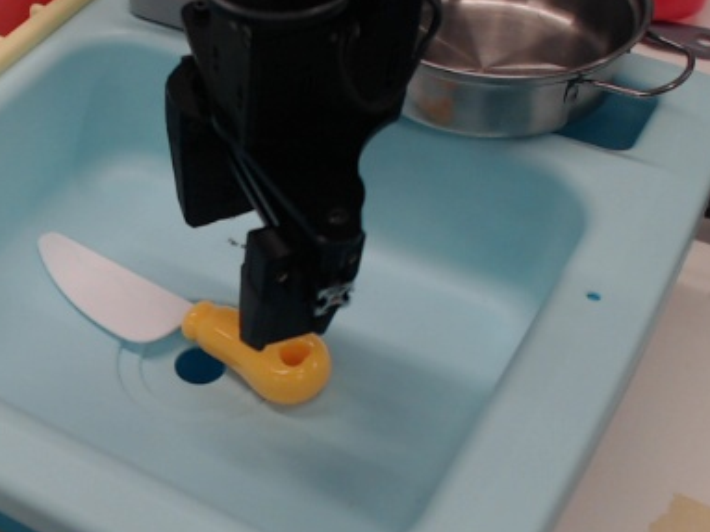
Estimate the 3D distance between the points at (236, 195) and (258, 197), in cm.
5.4
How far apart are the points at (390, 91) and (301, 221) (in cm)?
4.6
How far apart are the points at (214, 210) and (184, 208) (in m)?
0.011
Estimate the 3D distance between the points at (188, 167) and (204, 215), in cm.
2.4
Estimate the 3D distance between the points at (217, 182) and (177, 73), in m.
0.039
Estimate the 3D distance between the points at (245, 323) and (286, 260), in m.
0.039
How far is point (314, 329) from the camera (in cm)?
33.0
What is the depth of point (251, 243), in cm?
29.3
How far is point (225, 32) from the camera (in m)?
0.281
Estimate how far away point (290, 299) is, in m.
0.300
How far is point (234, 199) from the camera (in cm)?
36.4
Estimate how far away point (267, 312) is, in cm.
30.2
